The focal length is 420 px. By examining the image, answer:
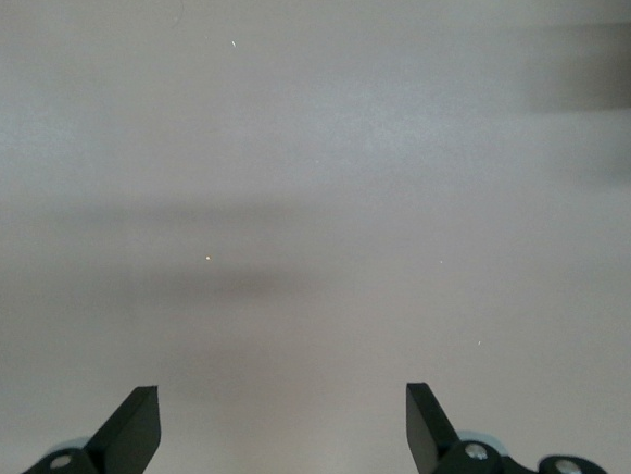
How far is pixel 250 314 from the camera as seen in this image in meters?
0.583

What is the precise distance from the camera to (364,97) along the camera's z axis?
530 mm

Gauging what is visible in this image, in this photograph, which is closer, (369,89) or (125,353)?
(369,89)

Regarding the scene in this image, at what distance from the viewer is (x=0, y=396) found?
611 mm

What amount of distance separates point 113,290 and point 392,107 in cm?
45.0

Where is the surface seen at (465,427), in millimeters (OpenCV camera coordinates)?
(217, 277, 607)

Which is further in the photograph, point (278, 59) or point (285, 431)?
point (285, 431)

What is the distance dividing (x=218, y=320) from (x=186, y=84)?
0.316 meters

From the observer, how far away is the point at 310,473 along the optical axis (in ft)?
2.051

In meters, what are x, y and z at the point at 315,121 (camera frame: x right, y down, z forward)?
(0.000, -0.147, 0.536)

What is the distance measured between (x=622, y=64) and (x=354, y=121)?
336mm

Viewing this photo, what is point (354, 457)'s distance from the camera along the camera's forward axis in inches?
24.37

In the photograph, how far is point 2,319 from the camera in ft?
1.934

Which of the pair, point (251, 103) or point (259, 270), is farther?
point (259, 270)

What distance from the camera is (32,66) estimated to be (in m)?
0.529

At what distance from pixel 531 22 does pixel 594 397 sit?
515mm

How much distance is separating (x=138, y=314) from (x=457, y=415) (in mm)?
478

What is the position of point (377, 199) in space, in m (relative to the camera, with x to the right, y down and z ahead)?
(0.081, -0.049, 0.552)

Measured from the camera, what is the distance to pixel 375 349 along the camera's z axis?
588 millimetres

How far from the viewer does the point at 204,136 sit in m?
0.541

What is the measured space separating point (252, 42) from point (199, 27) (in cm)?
6.9
